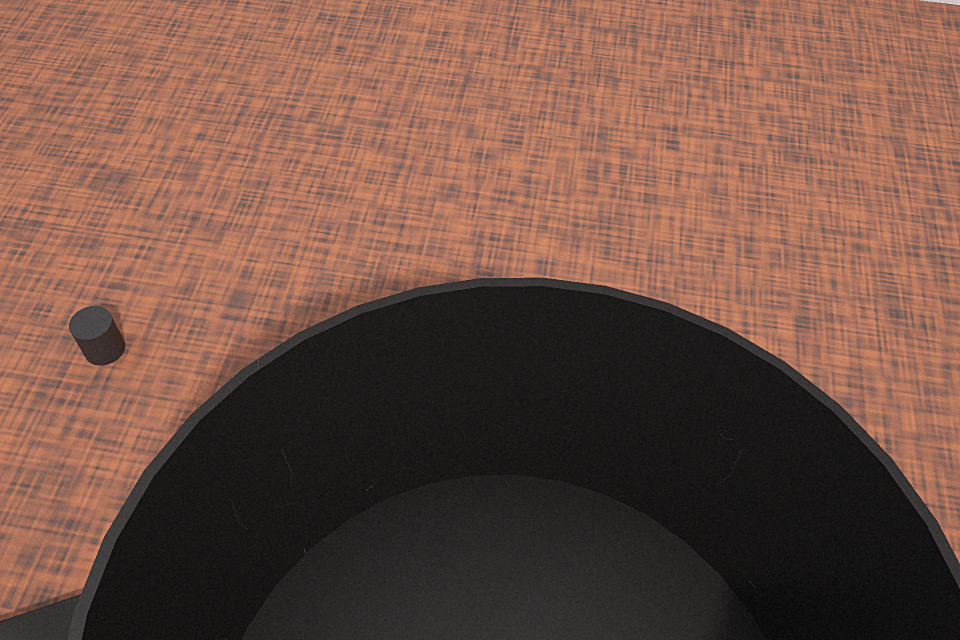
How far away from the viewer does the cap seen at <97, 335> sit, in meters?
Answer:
about 0.36 m
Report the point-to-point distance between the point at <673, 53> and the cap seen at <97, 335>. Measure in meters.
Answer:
about 0.32 m
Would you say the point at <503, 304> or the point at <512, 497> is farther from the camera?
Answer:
the point at <512, 497>
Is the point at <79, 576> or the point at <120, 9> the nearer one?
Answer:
the point at <79, 576>
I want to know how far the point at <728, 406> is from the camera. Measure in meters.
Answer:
about 0.26 m
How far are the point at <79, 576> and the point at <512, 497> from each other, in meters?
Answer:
about 0.15 m
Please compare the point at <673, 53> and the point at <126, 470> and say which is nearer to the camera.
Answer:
the point at <126, 470>
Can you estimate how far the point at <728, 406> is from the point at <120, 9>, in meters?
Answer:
about 0.41 m
